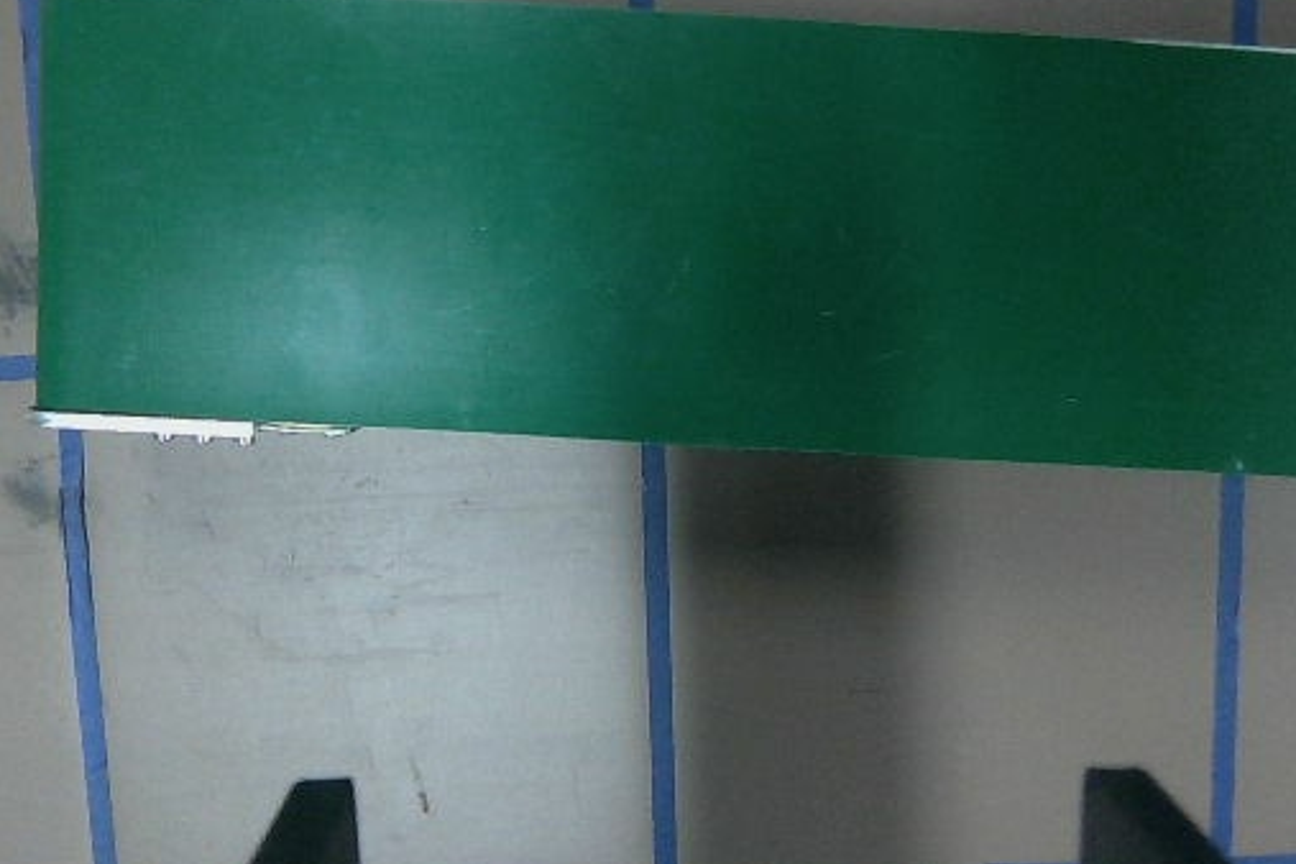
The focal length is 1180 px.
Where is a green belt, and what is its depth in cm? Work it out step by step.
Location: (336, 205)
Edges: (725, 443), (746, 19)
Span in the image = √((746 − 725)² + (443 − 19)²) = 425 px
Actual span ≈ 14.8 cm
Distance from the camera = focal length × actual span / span in the image = 1180 × 14.8 / 425 = 41.1 cm
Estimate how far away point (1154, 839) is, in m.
0.126
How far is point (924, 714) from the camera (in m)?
0.508
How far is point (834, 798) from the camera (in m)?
0.512
